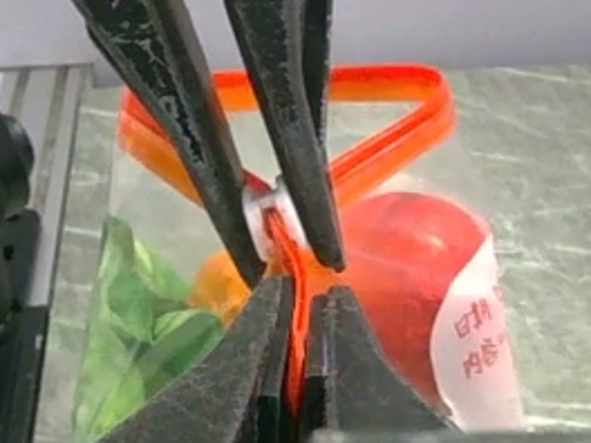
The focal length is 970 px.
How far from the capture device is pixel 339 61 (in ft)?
2.610

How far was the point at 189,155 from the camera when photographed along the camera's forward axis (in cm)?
18.0

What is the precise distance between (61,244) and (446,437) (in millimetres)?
599

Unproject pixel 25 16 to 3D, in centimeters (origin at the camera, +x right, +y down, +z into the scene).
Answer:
(-20.8, -15.9, 75.7)

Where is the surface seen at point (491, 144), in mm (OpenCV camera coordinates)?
(144, -57, 703)

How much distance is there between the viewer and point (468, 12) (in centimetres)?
78.1

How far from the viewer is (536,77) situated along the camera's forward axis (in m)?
0.778

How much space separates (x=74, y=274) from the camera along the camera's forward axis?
0.595 meters

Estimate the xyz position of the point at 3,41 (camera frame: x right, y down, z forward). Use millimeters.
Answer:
(-228, -142, 768)

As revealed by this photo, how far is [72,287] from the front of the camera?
0.585 meters

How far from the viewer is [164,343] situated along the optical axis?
0.211 m

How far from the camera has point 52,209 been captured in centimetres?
64.3

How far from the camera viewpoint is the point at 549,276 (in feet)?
1.932

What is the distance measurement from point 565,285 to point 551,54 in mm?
302
